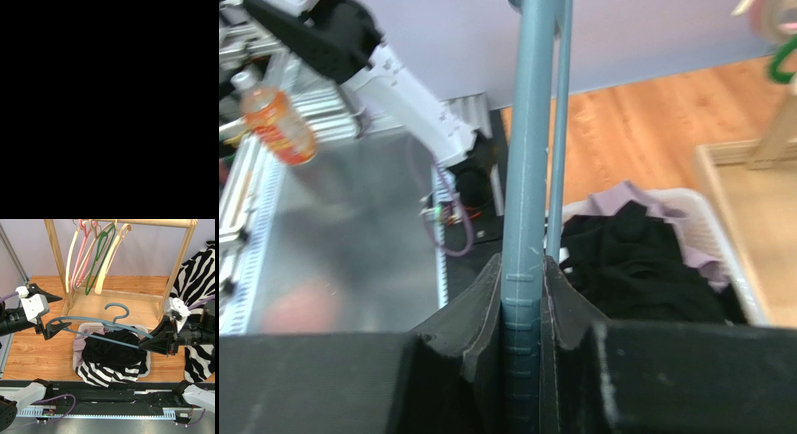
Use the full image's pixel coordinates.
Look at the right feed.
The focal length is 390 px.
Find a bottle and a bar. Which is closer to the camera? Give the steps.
Bottle: pixel (277, 127), depth ≈ 76.7 cm
Bar: pixel (530, 136), depth ≈ 11.9 cm
Comparison: 11.9 < 76.7
Answer: bar
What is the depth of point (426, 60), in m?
0.84
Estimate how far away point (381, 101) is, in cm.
53.3
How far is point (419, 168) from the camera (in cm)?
81.9
